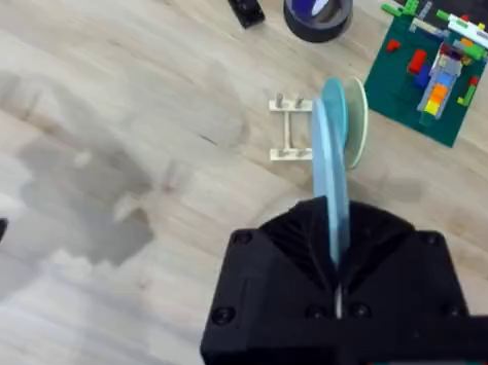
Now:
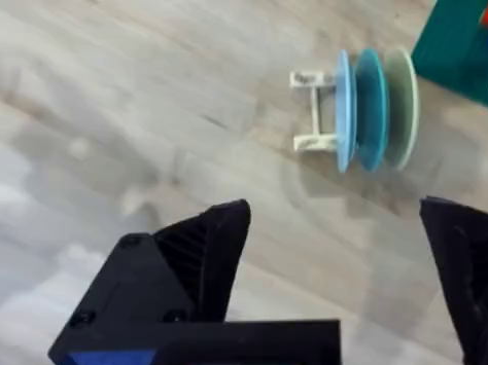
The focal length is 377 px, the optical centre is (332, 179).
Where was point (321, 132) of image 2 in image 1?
[291, 147]
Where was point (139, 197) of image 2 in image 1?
[132, 203]
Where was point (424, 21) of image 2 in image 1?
[369, 69]
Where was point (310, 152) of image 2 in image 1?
[283, 162]
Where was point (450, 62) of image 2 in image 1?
[388, 98]
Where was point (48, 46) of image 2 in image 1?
[69, 75]
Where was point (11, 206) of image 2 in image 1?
[5, 212]
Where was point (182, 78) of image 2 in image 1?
[182, 104]
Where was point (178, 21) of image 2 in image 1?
[182, 61]
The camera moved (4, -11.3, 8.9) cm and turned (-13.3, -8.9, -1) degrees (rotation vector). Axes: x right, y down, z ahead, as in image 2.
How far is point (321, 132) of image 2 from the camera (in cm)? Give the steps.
Match in image 1: (291, 147)
Lens distortion: small
Without the rotation = (291, 147) rotated by (13.3, 8.9, 1) degrees = (351, 55)
Parallax in y = 55 - 132 = -77 px
Pixels from centre = 55 - 179 = -124 px
Depth = (focal length * move down - pixels from centre * move ahead) / parallax = (377 * (-11.3) - (-124) * 8.9) / (-77) = (-4260.1 - (-1103.6)) / (-77) = -3156.5 / (-77) = 41.0 cm
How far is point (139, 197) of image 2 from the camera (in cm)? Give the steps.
Match in image 1: (132, 203)
Lens distortion: small
Without the rotation = (132, 203) rotated by (13.3, 8.9, 1) degrees = (200, 113)
Parallax in y = 113 - 197 = -84 px
Pixels from centre = 113 - 179 = -66 px
Depth = (focal length * move down - pixels from centre * move ahead) / parallax = (377 * (-11.3) - (-66) * 8.9) / (-84) = (-4260.1 - (-587.4)) / (-84) = -3672.7 / (-84) = 43.7 cm
